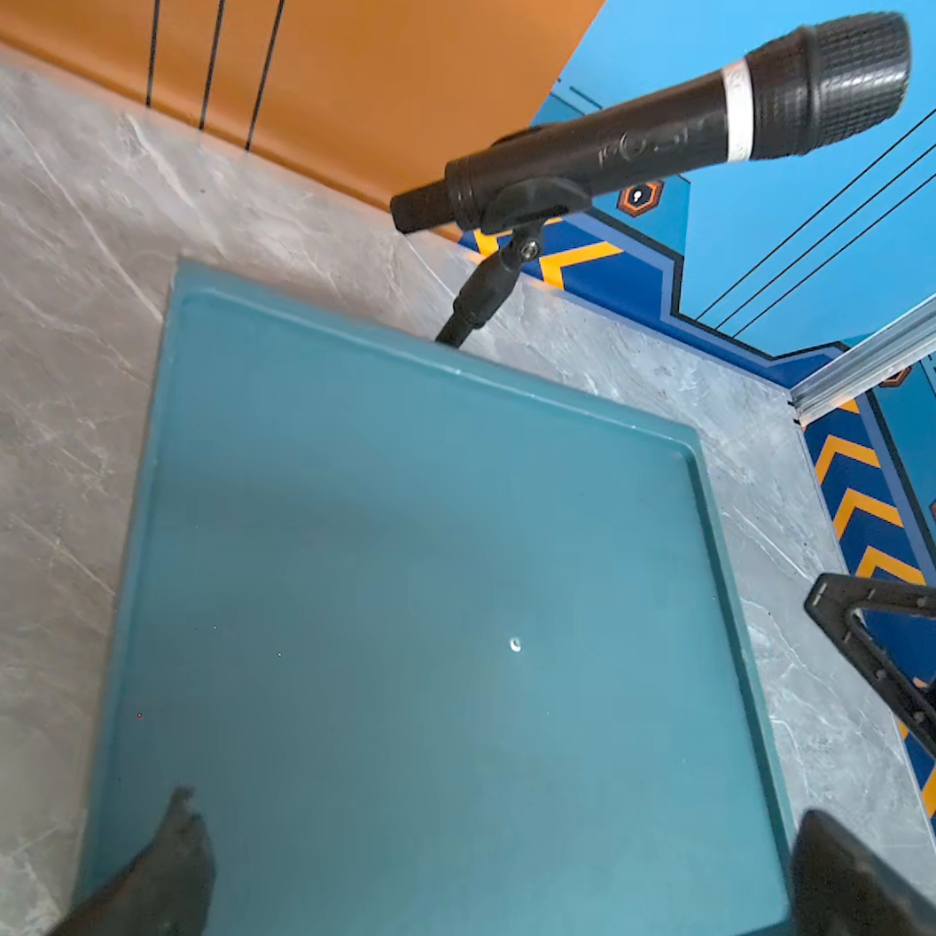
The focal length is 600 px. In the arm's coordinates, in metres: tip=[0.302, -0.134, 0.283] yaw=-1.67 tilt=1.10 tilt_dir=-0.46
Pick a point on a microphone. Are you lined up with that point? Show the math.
Microphone: pixel (813, 87)
Spot straight below the gripper: (382, 852)
Offset right in the picture ≈ 0.114 m
Offset up in the picture ≈ 0.250 m
Picture right, in the arm's axes = (cos(yaw), sin(yaw)) = (cos(-1.67), sin(-1.67)) = (-0.099, -0.995)
Picture up, in the arm's axes = (-sin(yaw), cos(yaw)) = (0.995, -0.099)
Move = offset right × picture right + offset up × picture up = 0.114 × (-0.099, -0.995) + 0.250 × (0.995, -0.099) = (0.237, -0.138) m
Target = tip + move = (0.302, -0.134) + (0.237, -0.138) = (0.539, -0.272) m
Length of the move = √(0.237² + (-0.138)²) = 0.274 m
Lined up (within 0.02 m)? 0.274 ≥ 0.02, so no
